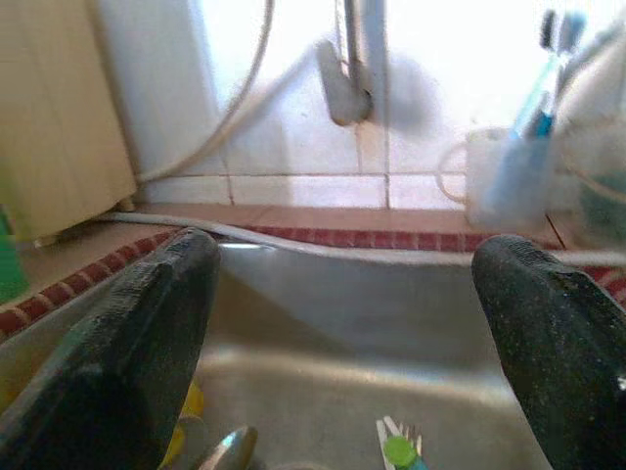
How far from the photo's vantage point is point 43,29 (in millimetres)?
361

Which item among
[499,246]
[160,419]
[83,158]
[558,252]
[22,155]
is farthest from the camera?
[83,158]

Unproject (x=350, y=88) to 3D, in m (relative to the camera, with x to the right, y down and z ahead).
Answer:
(0.031, -0.113, 0.319)

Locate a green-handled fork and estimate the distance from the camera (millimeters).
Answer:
(397, 448), 317 millimeters

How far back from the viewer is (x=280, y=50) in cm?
38.9

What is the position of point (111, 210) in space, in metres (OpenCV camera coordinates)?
(-0.231, -0.022, 0.453)

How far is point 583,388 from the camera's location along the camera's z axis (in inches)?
2.45

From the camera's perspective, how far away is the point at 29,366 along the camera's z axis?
0.282 metres

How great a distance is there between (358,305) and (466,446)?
14.1 centimetres

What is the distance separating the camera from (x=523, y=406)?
7.8 cm

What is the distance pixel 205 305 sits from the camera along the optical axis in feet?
0.301

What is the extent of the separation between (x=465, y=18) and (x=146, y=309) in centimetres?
36.3

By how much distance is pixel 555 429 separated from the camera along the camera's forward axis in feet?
0.226

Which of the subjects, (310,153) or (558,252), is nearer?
(558,252)

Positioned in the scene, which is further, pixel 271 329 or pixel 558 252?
pixel 271 329

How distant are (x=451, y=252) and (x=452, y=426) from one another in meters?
0.149

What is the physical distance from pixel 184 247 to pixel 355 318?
0.306m

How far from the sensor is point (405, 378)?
372mm
